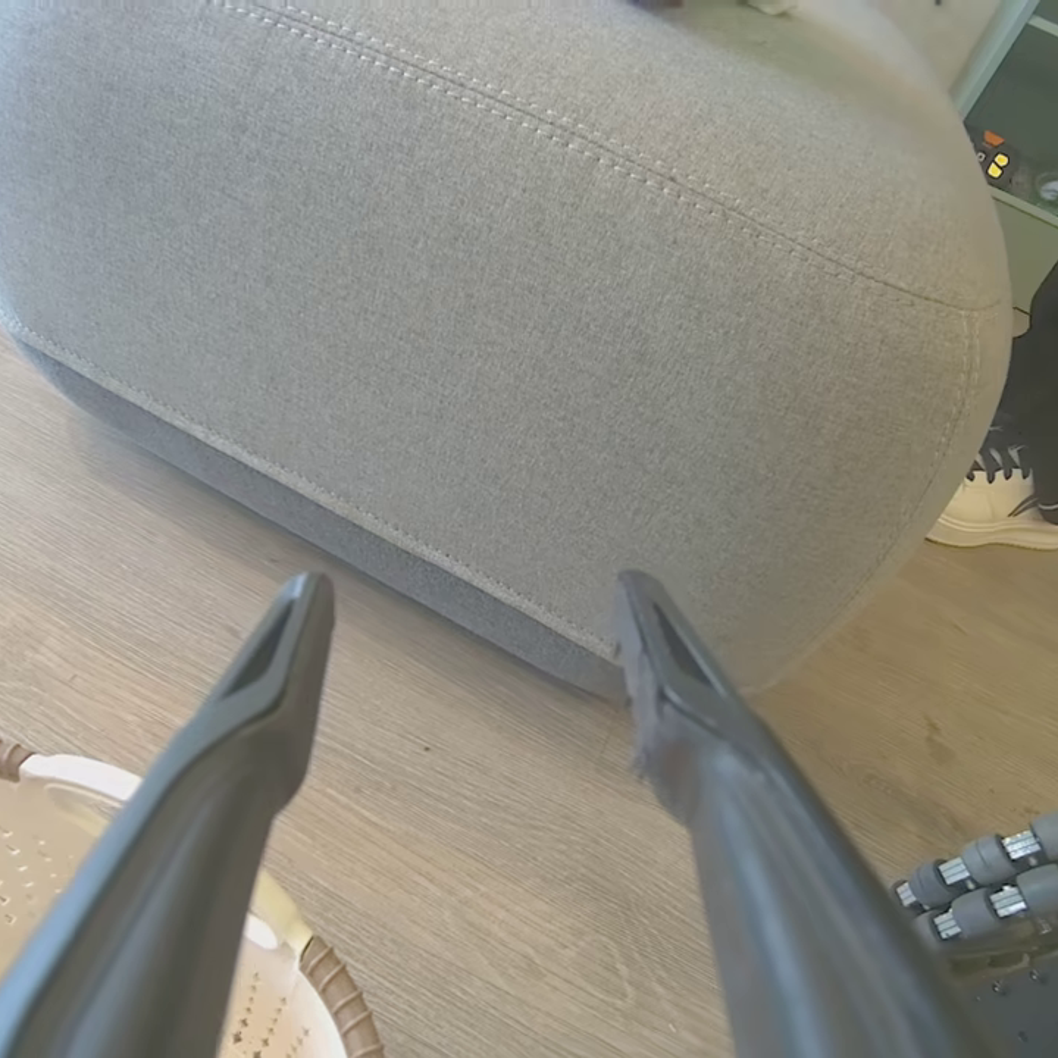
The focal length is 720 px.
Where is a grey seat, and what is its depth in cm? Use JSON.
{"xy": [520, 276], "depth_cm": 29.7}
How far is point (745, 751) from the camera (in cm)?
7.3
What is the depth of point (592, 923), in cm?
40.7
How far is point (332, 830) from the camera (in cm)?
40.0
